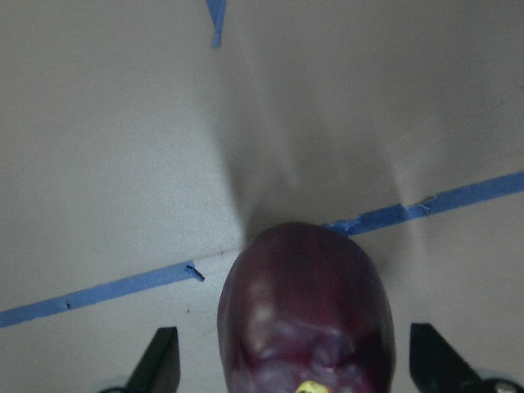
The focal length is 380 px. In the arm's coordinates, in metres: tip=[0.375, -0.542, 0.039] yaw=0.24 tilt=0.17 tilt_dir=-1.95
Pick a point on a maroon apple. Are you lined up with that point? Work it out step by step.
Maroon apple: pixel (304, 322)
Where the gripper would land: (294, 286)
Error right in the image ≈ 0.005 m
Error up in the image ≈ 0.024 m (as if seen from straight overhead; perspective puts the point's pixel below the landing spot)
Image right, in the arm's axes = (cos(yaw), sin(yaw)) = (cos(0.24), sin(0.24)) = (0.971, 0.238)
Image up, in the arm's axes = (-sin(yaw), cos(yaw)) = (-0.238, 0.971)
Move = error right * image right + error up * image up = 0.005 * (0.971, 0.238) + 0.024 * (-0.238, 0.971) = (-0.001, 0.024) m
Goal = tip + move = (0.375, -0.542) + (-0.001, 0.024) = (0.374, -0.518) m
Length of the move = sqrt((-0.001)^2 + 0.024^2) = 0.024 m
Lined up (within 0.02 m)? 0.024 >= 0.02, so no
